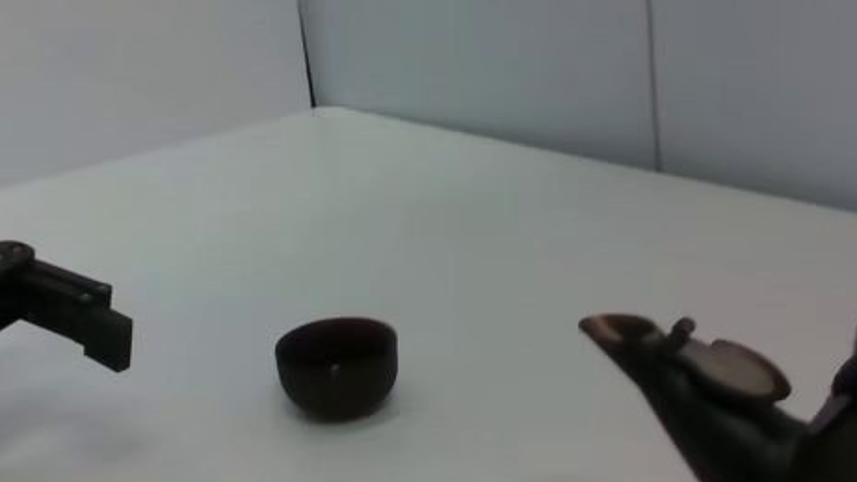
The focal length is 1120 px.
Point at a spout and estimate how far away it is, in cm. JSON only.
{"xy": [712, 393], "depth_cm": 26.3}
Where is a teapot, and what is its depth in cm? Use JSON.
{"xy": [794, 481], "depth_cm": 25.1}
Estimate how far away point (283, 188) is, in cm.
79.0
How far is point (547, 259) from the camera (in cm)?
59.7
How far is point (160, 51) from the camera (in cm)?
93.4
